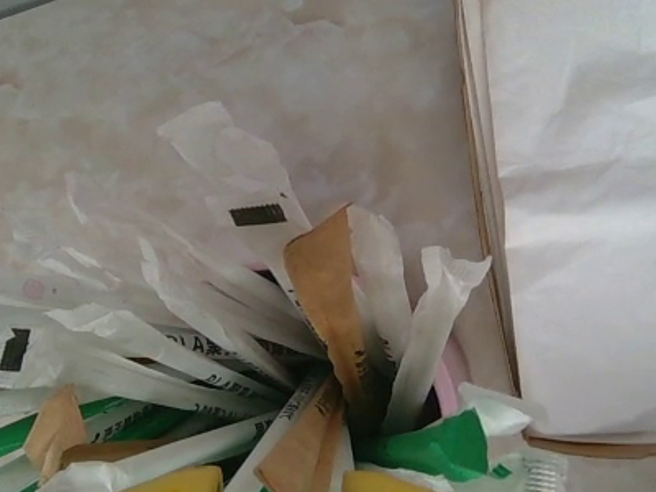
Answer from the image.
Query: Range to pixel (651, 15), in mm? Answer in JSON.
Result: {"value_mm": 284}
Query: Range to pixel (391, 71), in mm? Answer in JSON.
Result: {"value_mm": 350}
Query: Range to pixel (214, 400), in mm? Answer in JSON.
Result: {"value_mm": 186}
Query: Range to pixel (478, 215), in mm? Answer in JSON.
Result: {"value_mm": 305}
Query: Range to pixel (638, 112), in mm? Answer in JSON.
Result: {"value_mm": 279}
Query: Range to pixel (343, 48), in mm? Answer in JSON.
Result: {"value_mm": 358}
